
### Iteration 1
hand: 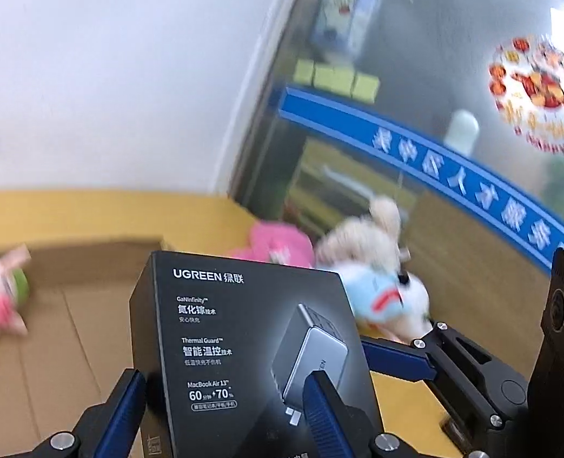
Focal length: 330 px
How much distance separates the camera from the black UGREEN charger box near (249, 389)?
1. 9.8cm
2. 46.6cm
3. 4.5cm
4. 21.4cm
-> 1. 9.8cm
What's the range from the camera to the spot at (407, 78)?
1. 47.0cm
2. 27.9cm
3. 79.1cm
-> 3. 79.1cm

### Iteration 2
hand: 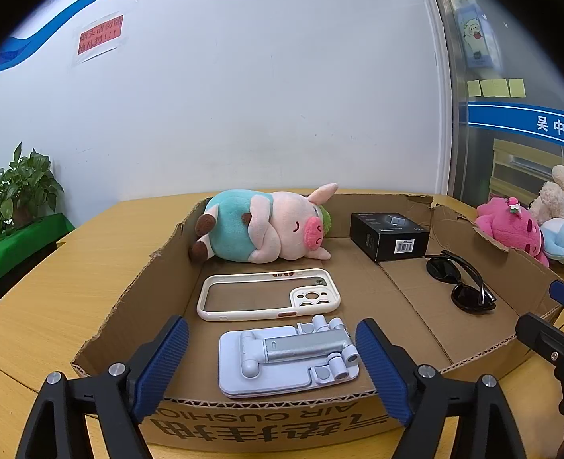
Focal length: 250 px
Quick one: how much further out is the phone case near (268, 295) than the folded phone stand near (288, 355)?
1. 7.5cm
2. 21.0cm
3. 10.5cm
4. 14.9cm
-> 3. 10.5cm
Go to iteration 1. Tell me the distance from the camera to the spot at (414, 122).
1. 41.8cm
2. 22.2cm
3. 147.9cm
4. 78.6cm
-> 4. 78.6cm
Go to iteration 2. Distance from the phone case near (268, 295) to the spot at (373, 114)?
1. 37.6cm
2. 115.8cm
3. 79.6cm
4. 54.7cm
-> 3. 79.6cm
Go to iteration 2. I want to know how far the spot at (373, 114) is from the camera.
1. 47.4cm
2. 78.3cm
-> 2. 78.3cm
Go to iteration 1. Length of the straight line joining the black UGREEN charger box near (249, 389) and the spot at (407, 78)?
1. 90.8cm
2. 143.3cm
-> 1. 90.8cm
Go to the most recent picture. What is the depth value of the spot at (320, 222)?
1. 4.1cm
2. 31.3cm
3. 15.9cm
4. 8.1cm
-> 2. 31.3cm
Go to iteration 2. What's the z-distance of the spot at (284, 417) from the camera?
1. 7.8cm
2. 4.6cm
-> 1. 7.8cm
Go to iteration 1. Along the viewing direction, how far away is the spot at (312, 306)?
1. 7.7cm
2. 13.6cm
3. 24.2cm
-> 2. 13.6cm
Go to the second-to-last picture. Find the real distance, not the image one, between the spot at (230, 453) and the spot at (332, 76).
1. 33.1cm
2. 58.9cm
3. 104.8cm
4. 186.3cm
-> 3. 104.8cm
